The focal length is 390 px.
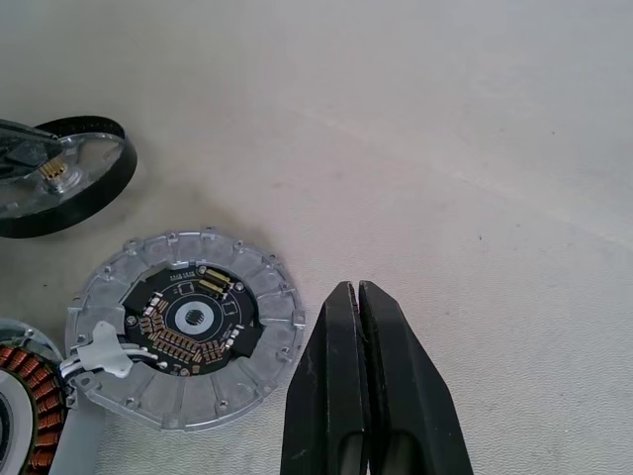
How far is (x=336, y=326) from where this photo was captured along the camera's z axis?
80 millimetres

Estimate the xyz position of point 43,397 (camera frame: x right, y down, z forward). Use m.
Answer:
(-0.098, 0.059, 0.139)

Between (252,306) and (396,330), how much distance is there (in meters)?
0.108

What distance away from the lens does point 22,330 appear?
0.148 meters

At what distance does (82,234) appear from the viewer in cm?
20.2

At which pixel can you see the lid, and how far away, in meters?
(183, 326), 0.161 meters

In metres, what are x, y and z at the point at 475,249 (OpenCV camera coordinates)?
(0.079, 0.007, 0.188)

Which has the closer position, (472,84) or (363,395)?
(363,395)

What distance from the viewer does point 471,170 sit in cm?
21.8

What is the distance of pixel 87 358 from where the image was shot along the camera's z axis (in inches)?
5.42

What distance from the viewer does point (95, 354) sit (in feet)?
0.457

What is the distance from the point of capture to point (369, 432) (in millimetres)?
62

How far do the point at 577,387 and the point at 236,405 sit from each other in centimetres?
13.2

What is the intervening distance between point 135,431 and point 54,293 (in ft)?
0.255

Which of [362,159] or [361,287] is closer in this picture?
[361,287]

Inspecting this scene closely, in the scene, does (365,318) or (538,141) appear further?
(538,141)

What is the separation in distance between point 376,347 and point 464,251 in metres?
0.130

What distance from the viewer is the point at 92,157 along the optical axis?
232 mm
